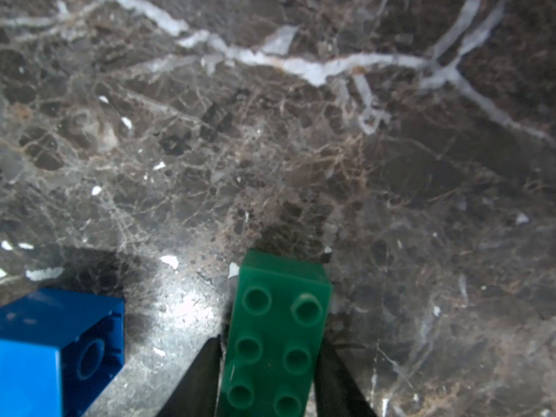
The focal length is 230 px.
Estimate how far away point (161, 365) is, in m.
0.11
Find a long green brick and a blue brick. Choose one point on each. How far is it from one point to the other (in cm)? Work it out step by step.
Long green brick: at (283, 297), depth: about 7.9 cm
Blue brick: at (37, 357), depth: about 7.3 cm
Offset across the image: about 7.9 cm
Depth offset = 7.9 - 7.3 = 0.6 cm
Straight-line distance = sqrt(offset across the image^2 + depth offset^2) = sqrt(7.9^2 + 0.6^2) = 7.9 cm
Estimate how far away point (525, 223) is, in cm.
8.9
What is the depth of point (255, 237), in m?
0.10
